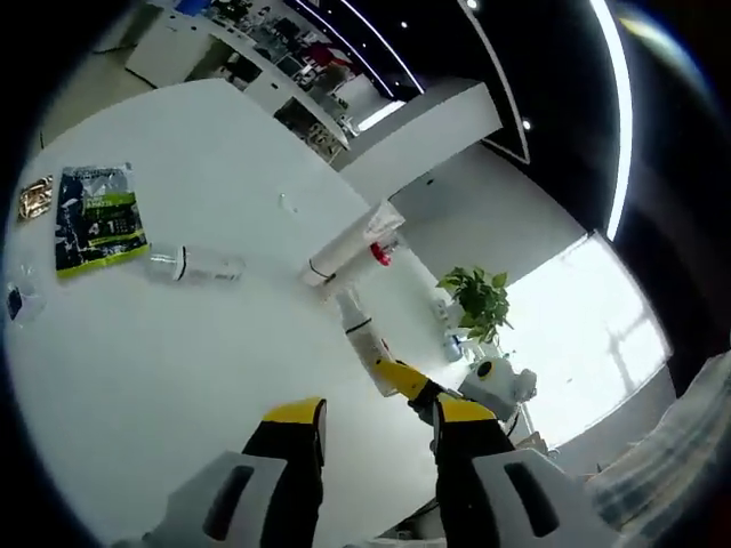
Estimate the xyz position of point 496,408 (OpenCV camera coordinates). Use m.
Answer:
(0.133, 0.132, 0.221)

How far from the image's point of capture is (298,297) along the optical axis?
35.1 cm

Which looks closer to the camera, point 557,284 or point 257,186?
point 257,186

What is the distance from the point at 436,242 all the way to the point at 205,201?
3.01 metres

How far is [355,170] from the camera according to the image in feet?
8.36

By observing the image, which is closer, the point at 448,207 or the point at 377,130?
the point at 377,130

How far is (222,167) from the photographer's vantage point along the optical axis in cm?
32.8

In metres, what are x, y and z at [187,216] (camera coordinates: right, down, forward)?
(-0.240, -0.093, 0.228)

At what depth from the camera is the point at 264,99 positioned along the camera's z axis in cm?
144.3

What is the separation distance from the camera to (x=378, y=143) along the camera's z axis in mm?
2315

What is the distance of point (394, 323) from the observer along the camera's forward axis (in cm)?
61.0

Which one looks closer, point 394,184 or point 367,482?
point 367,482

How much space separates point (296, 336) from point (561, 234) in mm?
2987

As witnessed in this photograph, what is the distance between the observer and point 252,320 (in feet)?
0.84

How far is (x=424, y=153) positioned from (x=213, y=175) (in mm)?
2752

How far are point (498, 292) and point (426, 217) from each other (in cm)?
247.4

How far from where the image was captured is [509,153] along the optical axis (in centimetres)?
269.8

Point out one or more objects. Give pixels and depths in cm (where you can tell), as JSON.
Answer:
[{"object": "clear bottle", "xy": [194, 266]}, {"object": "potted plant", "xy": [480, 299], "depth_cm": 98.4}, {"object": "green packet", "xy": [101, 217]}]
